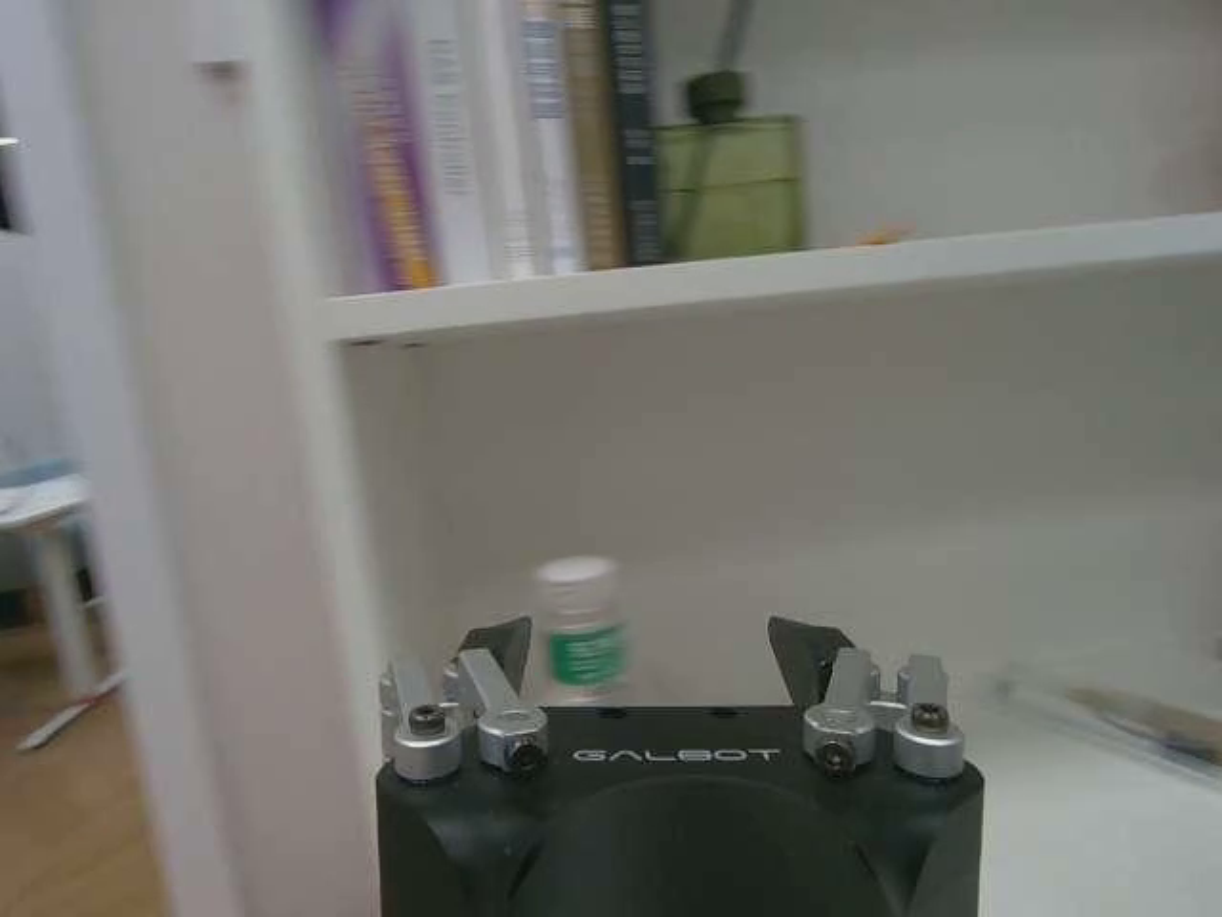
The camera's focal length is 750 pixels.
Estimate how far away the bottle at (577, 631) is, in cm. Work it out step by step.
Real size: about 3.8 cm
Edge pixels: (544, 635), (624, 627)
Apparent size = sqrt((624 - 544)^2 + (635 - 627)^2) = 80 px
Depth = focal length * real size / apparent size = 750 * 3.8 / 80 = 35.6 cm
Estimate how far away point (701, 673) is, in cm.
57.5
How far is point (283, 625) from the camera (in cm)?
57.6
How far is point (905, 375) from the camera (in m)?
0.55
